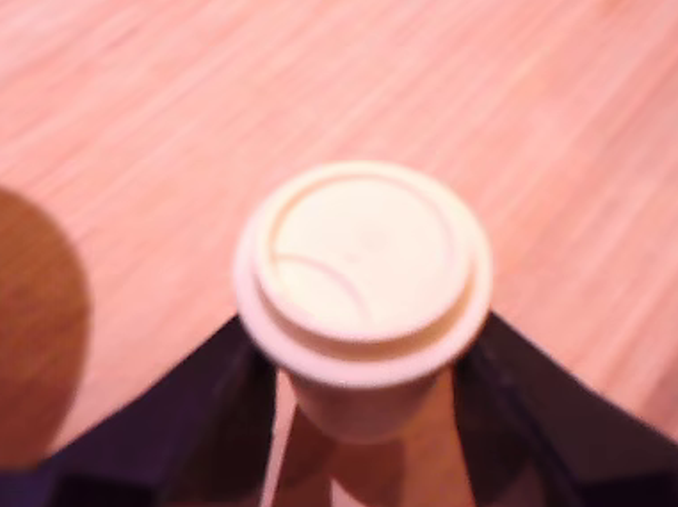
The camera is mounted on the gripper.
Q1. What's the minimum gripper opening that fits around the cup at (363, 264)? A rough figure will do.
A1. 3cm

